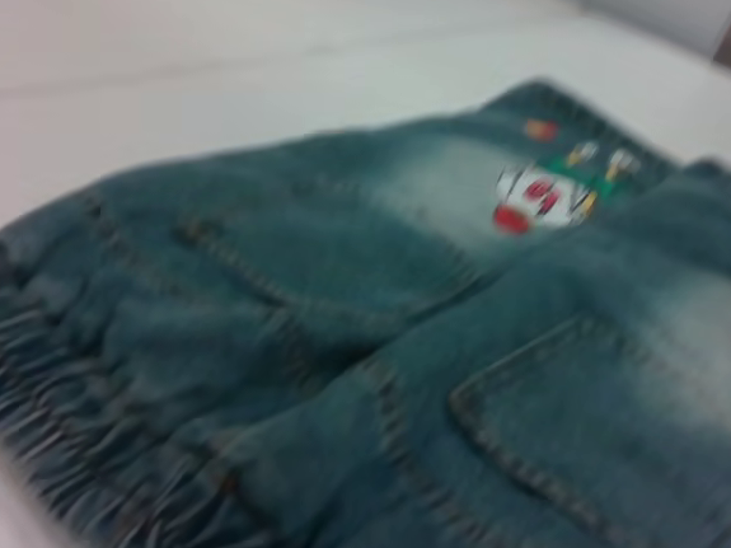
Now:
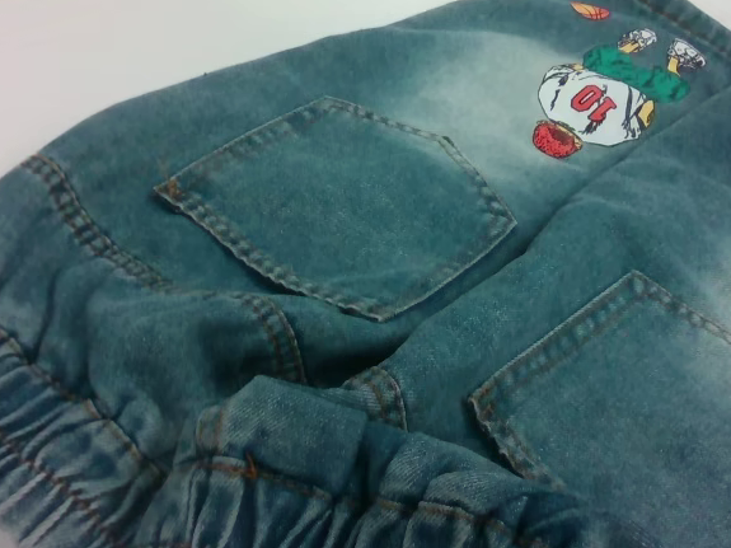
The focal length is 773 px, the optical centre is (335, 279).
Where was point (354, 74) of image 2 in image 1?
[342, 160]
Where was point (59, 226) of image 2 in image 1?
[94, 239]
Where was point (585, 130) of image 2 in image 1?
[537, 213]
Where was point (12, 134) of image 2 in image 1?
[53, 183]
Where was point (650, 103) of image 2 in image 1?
[592, 196]
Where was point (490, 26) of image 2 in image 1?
[454, 135]
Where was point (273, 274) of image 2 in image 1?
[277, 295]
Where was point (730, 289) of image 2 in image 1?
[665, 334]
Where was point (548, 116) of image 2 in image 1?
[505, 201]
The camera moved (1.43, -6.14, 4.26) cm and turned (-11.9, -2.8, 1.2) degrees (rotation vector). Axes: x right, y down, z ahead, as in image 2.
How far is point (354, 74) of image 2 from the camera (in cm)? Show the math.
Same point in image 1: (342, 160)
Lens distortion: small
With the camera's turn undone = (342, 160) rotated by (11.9, 2.8, -1.2) degrees = (377, -13)
Shift in y = -13 - 74 = -87 px
Pixels from centre = -13 - 279 = -292 px
Depth = (focal length × move down - pixels from centre × move ahead) / shift = (773 × (-6.14) - (-292) × 4.26) / (-87) = (-4746.22 - (-1243.92)) / (-87) = -3502.3 / (-87) = 40.3 cm
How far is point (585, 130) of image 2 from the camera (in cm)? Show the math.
Same point in image 1: (537, 213)
Lens distortion: small
With the camera's turn undone = (537, 213) rotated by (11.9, 2.8, -1.2) degrees = (584, 39)
Shift in y = 39 - 130 = -91 px
Pixels from centre = 39 - 279 = -240 px
Depth = (focal length × move down - pixels from centre × move ahead) / shift = (773 × (-6.14) - (-240) × 4.26) / (-91) = (-4746.22 - (-1022.4)) / (-91) = -3723.82 / (-91) = 40.9 cm
